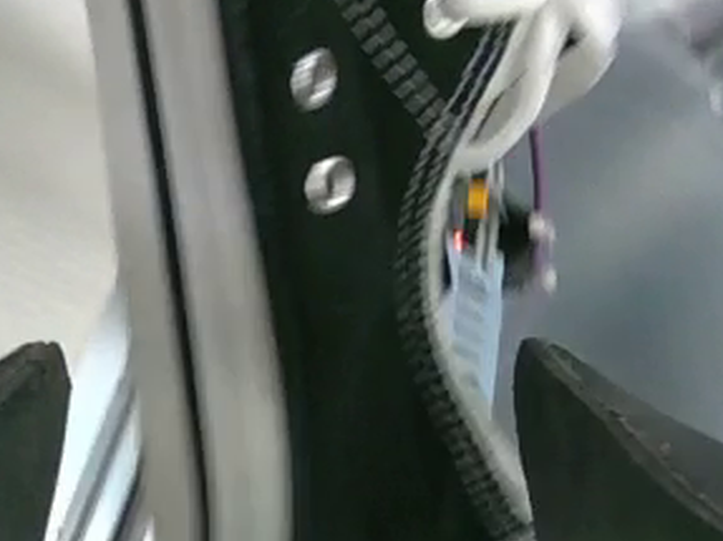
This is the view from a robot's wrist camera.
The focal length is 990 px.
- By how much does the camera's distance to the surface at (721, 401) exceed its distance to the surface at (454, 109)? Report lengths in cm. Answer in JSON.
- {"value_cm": 37.1}
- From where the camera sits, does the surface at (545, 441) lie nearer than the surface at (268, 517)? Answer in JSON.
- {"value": true}
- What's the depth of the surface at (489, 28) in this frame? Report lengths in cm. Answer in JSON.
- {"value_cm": 17.1}
